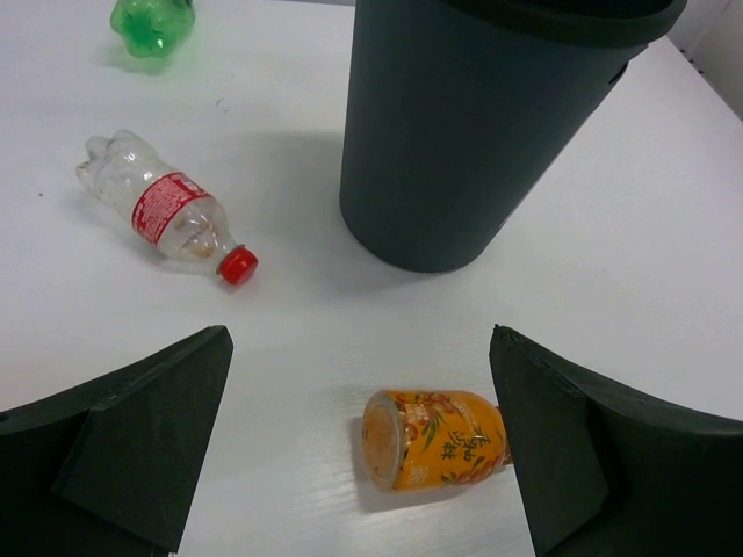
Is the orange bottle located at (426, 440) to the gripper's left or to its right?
Right.
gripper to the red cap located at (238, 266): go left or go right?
Pretty sure it's left.
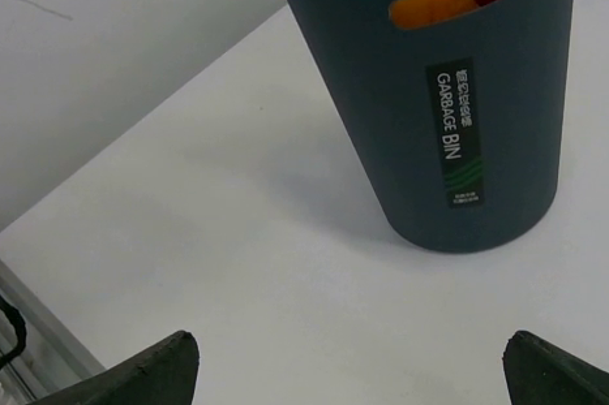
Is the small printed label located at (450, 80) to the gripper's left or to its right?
Right.
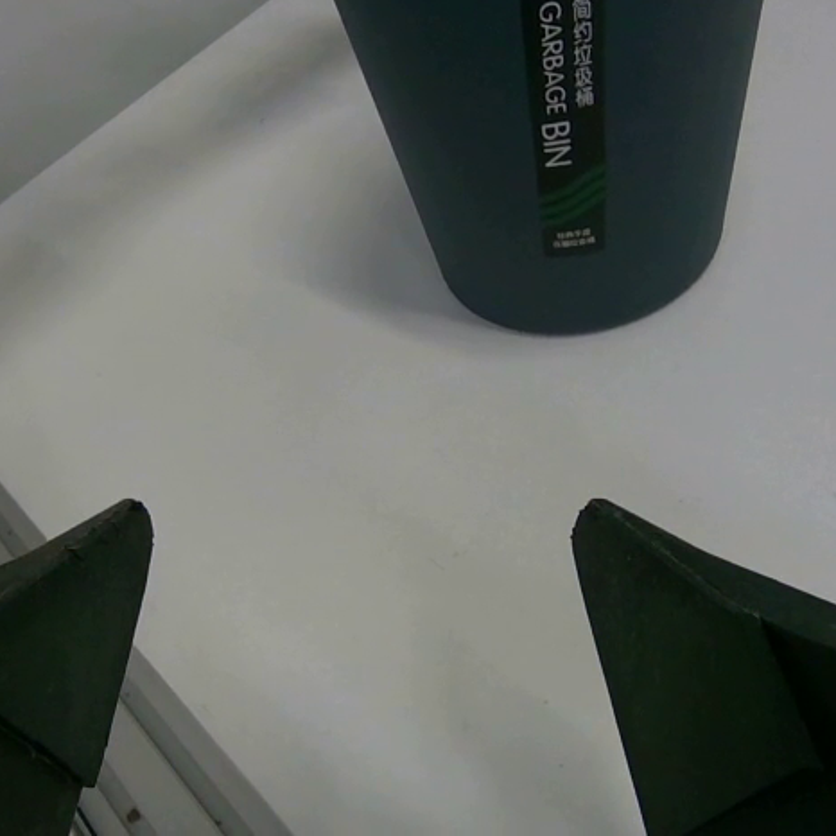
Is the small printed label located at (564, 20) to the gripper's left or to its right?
Right.
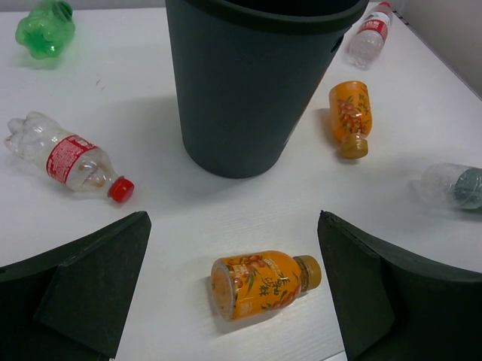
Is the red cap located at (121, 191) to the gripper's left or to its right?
Left.
